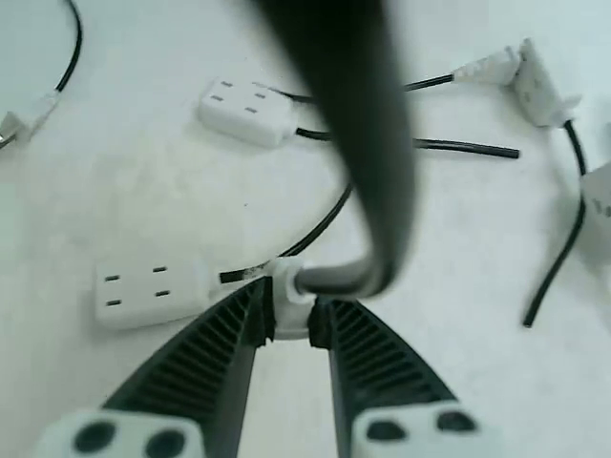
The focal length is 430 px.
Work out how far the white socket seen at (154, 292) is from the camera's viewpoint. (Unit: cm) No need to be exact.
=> 20
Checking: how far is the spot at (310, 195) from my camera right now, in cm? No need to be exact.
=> 24
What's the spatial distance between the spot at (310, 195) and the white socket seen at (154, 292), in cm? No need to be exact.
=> 10
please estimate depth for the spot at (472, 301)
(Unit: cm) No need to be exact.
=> 22
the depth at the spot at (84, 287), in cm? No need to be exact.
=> 22
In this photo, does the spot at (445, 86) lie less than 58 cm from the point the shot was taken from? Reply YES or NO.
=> YES
